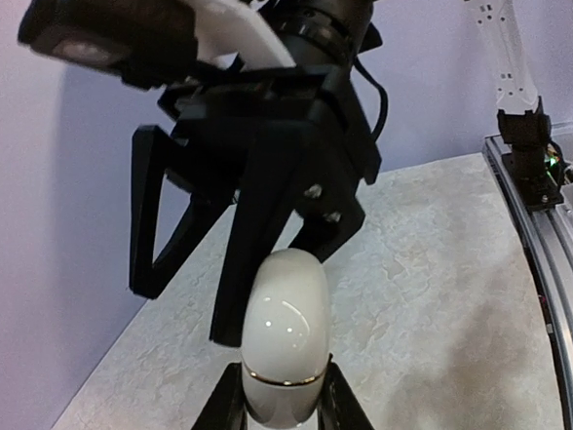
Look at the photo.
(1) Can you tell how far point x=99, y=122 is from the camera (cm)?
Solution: 63.6
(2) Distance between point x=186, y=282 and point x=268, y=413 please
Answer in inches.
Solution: 25.0
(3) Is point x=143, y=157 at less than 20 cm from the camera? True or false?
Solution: true
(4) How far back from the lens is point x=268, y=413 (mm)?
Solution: 74
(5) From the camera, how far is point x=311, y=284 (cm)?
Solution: 8.4
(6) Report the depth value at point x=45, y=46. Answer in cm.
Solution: 7.2
